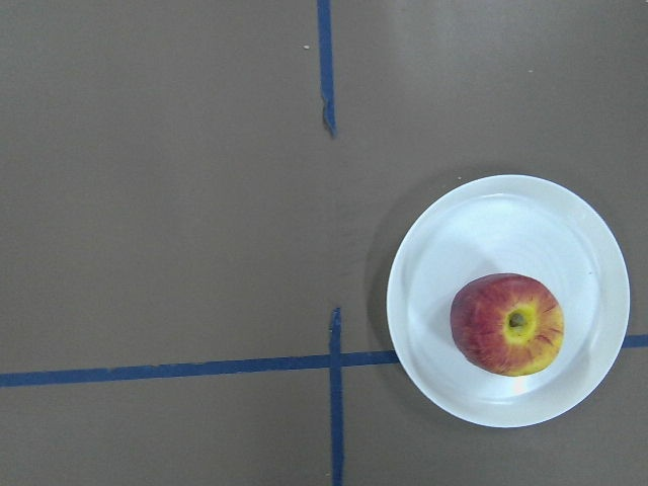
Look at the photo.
> Tell me how wide the plate is. Use meters.
0.187
> What distance separates the plate from the camera in meters?
0.362
